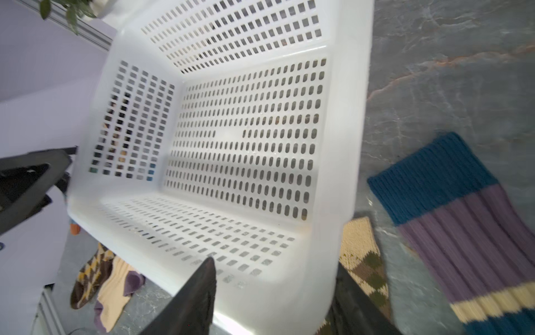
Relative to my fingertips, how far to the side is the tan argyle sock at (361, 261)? Right by 7.9 centimetres.
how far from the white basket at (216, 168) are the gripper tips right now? 18.0 centimetres.
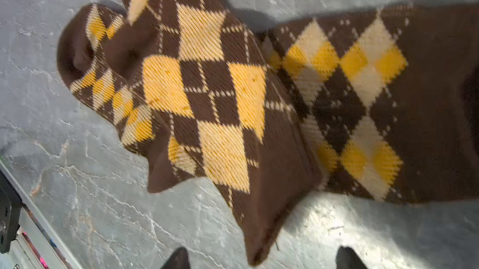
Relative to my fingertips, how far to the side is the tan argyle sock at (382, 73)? Right by 5.1 centimetres.
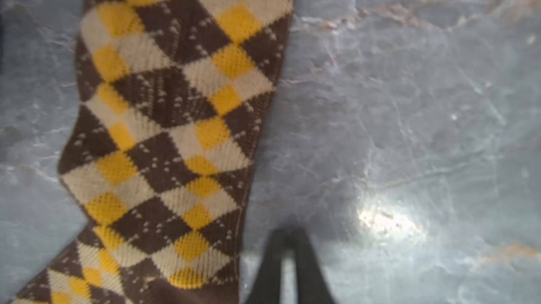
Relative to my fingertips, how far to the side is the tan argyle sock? Left by 3.5 centimetres.
